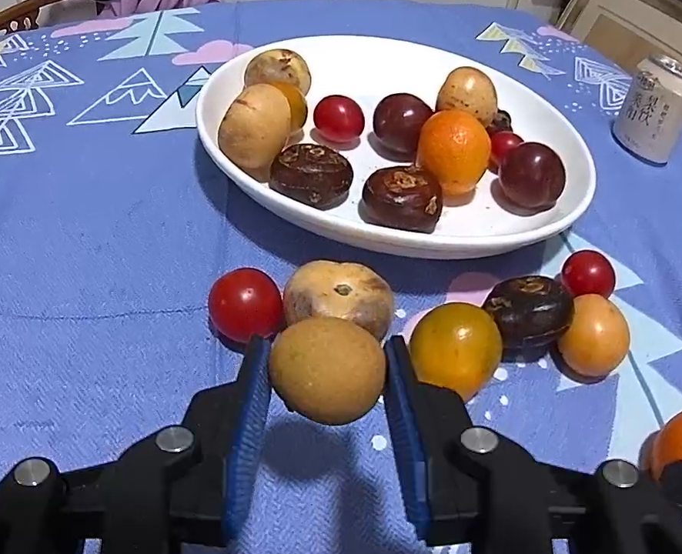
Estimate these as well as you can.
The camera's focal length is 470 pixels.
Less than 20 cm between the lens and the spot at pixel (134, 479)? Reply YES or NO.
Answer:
YES.
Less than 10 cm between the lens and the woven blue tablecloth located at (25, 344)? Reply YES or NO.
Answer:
NO.
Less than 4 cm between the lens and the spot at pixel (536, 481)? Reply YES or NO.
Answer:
NO.
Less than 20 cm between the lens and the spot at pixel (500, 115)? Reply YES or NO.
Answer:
NO.
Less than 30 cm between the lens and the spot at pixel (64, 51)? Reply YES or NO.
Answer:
NO.
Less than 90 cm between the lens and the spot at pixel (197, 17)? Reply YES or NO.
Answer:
YES.
